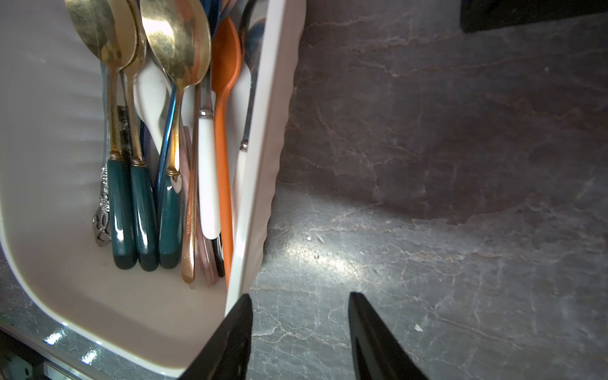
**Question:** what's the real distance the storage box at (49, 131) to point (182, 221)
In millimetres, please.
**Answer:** around 106 mm

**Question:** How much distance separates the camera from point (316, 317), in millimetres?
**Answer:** around 167 mm

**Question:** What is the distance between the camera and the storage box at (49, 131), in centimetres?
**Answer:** around 15.0 cm

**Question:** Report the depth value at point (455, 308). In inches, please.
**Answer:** around 5.6 in

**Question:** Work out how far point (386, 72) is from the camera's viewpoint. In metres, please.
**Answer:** around 0.126 m

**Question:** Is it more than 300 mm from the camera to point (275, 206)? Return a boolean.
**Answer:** false

